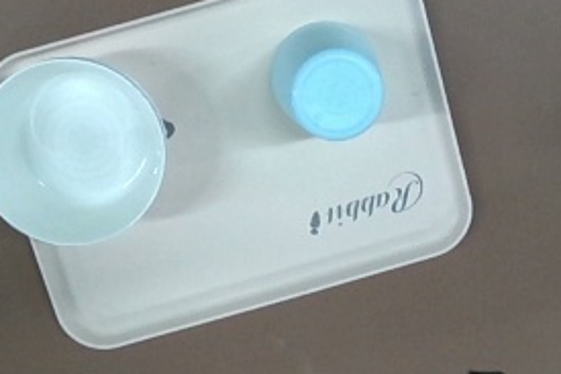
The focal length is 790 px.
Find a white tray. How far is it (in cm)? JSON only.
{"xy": [227, 244], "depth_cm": 57.1}
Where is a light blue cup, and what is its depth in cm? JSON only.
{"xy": [327, 82], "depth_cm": 46.7}
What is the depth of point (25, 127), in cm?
52.5
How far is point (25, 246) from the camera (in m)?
0.563
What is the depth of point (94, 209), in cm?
53.3
